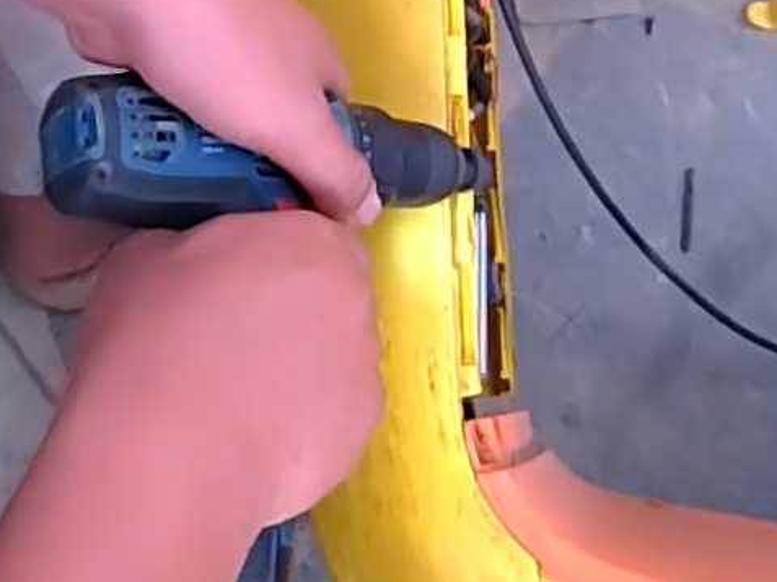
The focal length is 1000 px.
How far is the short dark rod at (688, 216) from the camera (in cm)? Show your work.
Edges: (689, 167), (685, 253)
Physical span ≈ 6.4 cm
Span in the image = √((689 − 685)² + (253 − 167)²) = 86 px
Distance from the camera = focal length × physical span / span in the image = 1000 × 6.4 / 86 = 74.4 cm
